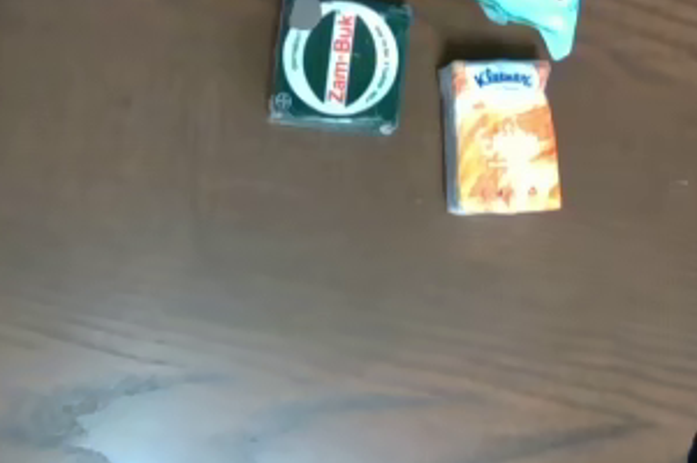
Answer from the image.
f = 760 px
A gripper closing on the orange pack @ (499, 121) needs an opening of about 5.1 cm.
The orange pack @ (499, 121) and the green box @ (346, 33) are 8.4 cm apart.
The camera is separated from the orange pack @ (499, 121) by 35.7 cm.
